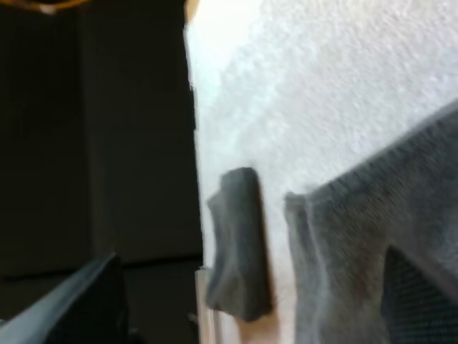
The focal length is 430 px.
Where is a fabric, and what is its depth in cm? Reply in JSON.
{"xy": [237, 292], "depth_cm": 43.3}
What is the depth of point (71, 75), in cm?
117.3
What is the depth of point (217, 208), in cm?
48.3
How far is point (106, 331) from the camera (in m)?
0.092
